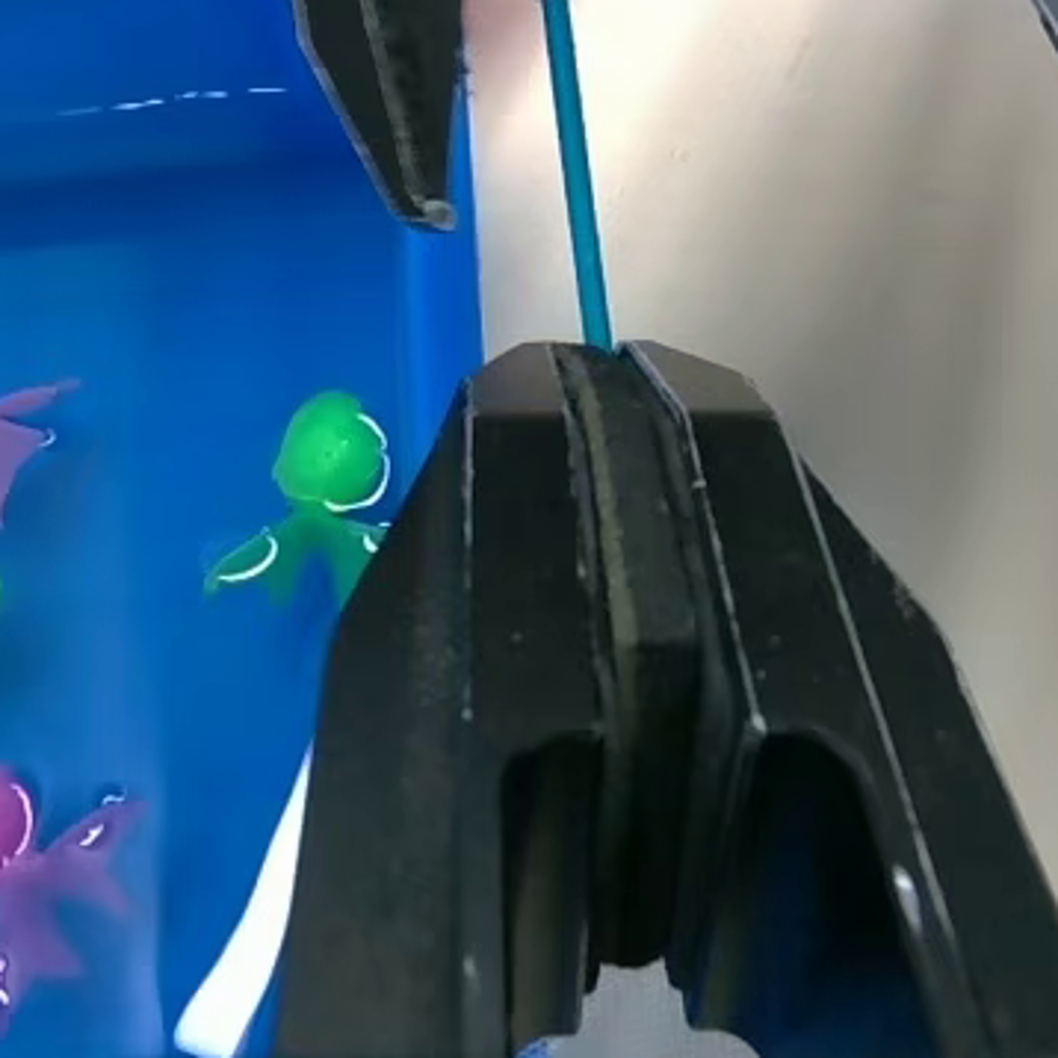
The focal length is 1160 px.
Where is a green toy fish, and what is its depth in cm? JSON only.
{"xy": [335, 453], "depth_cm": 19.9}
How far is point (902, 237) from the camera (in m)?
0.250
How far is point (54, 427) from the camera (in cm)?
21.4
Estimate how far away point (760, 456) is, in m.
0.069
